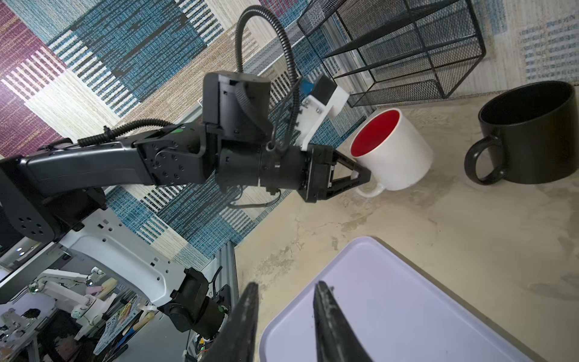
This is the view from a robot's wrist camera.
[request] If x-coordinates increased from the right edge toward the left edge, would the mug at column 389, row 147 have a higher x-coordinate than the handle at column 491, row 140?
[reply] Yes.
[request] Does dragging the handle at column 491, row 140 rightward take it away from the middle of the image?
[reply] Yes.
